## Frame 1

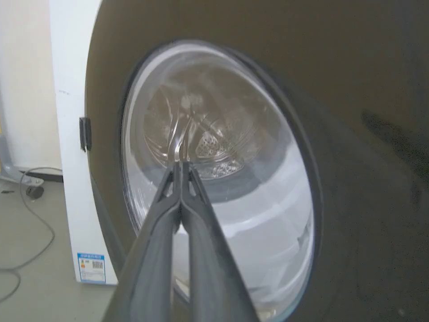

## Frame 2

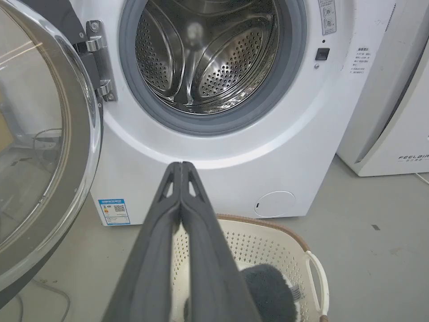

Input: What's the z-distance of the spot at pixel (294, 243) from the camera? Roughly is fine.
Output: Roughly 49 cm.
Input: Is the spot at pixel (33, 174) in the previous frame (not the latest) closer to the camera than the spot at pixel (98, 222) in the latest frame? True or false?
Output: False.
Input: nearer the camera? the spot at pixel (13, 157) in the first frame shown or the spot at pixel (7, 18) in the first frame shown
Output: The spot at pixel (7, 18) in the first frame shown.
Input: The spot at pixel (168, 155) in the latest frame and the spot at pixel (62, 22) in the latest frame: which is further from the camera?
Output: The spot at pixel (168, 155) in the latest frame.
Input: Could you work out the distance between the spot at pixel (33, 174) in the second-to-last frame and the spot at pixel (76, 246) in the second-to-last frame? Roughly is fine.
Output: Roughly 69 cm.
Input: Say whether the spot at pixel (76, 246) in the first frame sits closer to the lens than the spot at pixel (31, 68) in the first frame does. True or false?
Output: True.
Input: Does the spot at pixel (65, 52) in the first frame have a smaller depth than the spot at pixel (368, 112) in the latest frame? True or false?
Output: True.
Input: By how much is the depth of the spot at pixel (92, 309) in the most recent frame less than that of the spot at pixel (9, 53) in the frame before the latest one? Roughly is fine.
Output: 24 cm.
